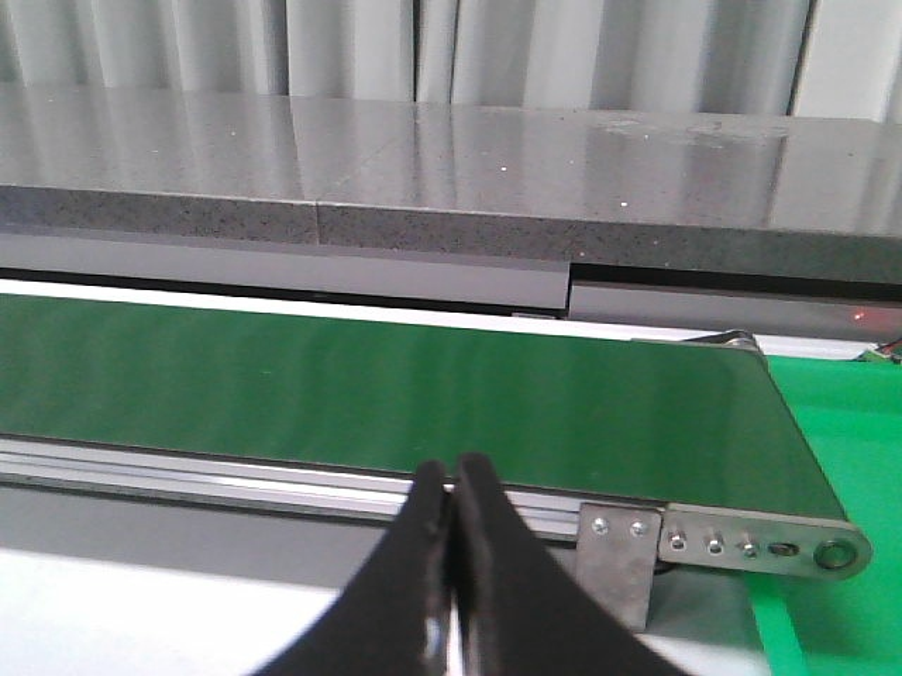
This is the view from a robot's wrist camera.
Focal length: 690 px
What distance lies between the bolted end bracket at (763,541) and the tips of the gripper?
About 219 millimeters from the bolted end bracket at (763,541).
